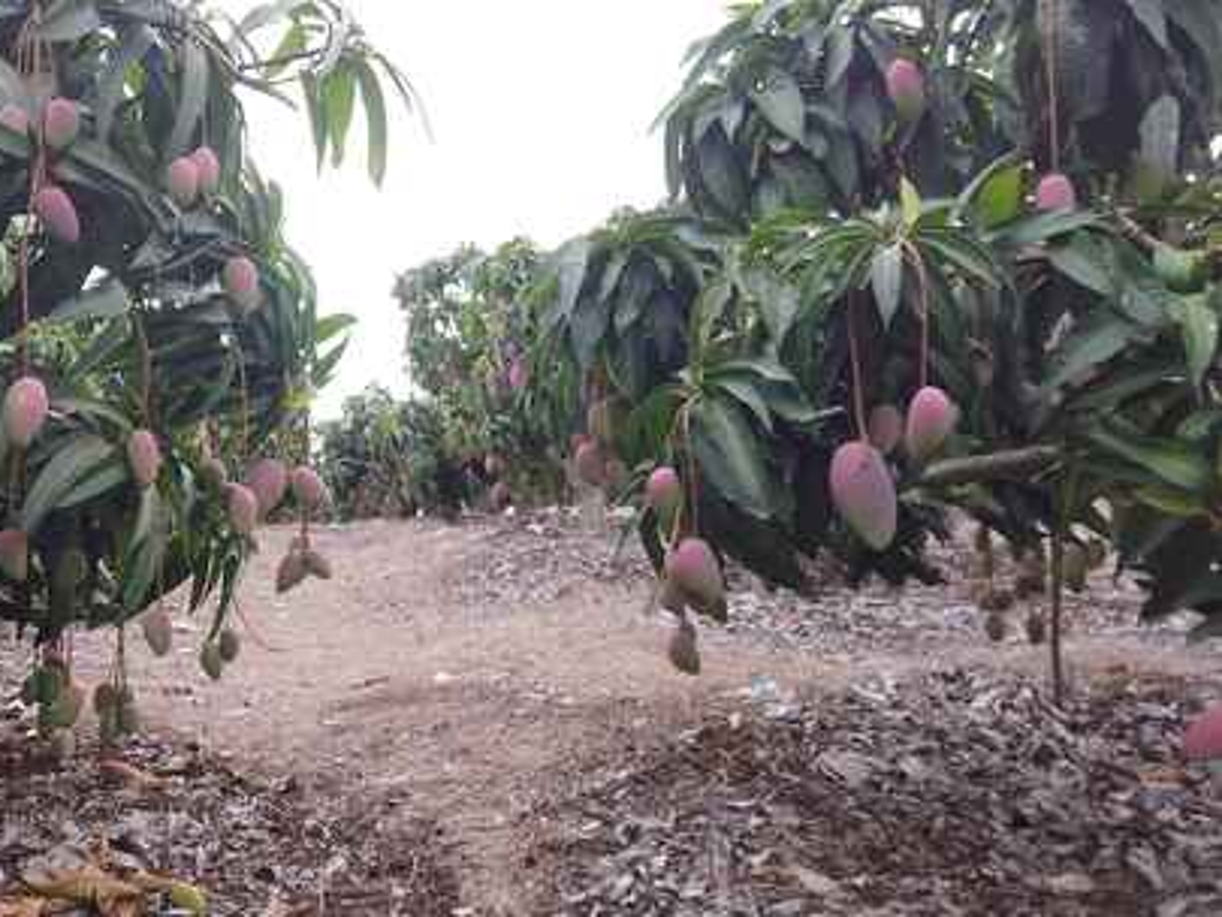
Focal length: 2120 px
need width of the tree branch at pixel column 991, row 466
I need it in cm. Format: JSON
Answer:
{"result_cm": 3.5}
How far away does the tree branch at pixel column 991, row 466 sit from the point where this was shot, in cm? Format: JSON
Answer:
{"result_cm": 271.3}
